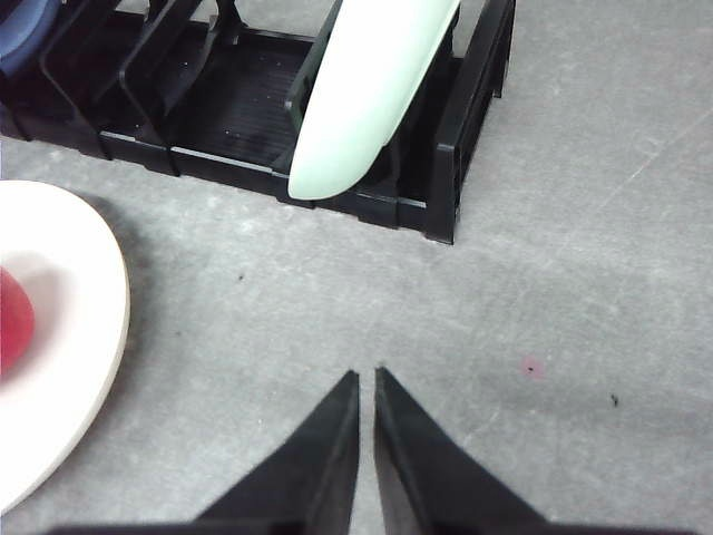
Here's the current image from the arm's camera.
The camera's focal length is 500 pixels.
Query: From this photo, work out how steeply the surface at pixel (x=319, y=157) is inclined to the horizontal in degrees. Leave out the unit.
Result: 79
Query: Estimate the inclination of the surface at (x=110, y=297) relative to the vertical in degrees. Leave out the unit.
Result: 58
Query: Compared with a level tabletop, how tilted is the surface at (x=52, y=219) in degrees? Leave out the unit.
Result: 54
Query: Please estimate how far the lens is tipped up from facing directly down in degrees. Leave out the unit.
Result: 27
